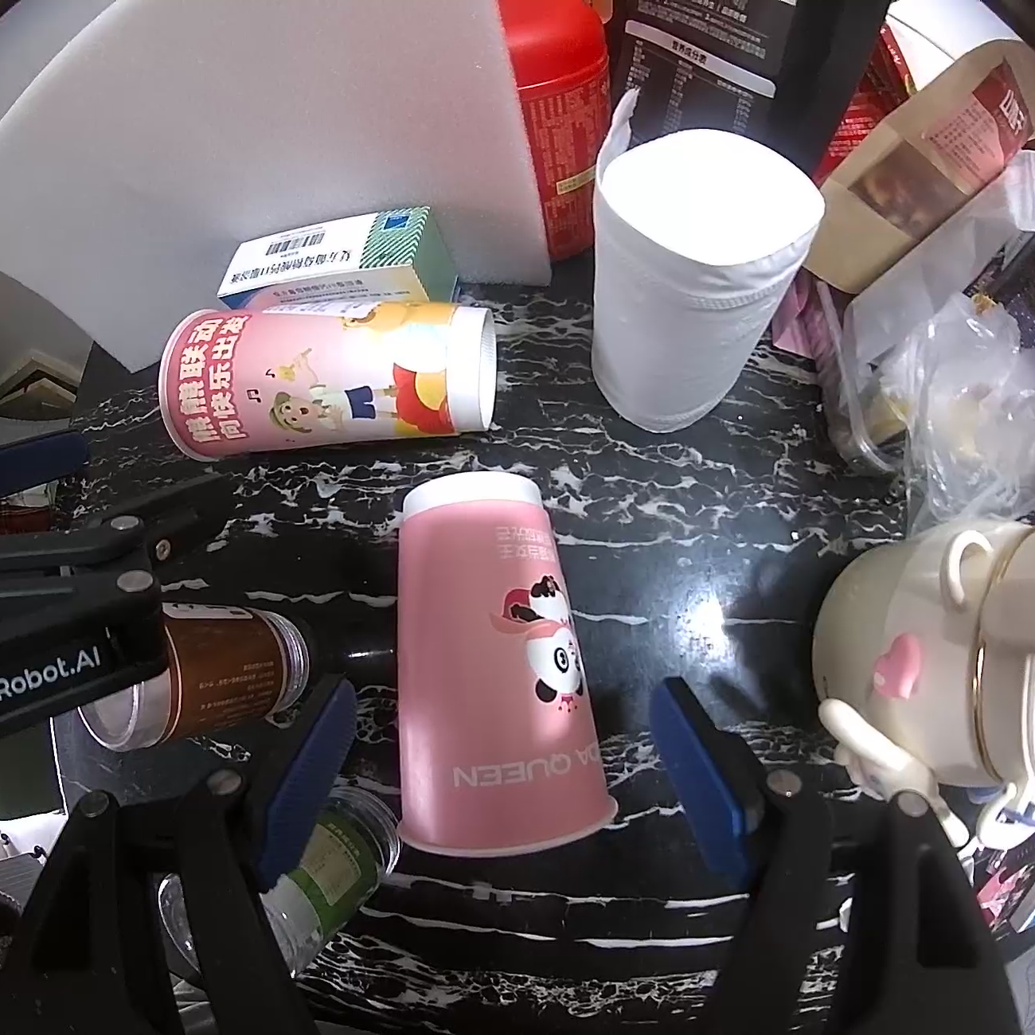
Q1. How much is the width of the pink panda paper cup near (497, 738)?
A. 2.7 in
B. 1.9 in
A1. A.

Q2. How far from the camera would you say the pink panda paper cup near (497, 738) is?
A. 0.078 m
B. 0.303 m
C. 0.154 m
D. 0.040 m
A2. C.

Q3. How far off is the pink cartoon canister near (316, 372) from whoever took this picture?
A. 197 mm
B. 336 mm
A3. A.

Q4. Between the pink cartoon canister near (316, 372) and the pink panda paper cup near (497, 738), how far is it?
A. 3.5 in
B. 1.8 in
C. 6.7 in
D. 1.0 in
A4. C.

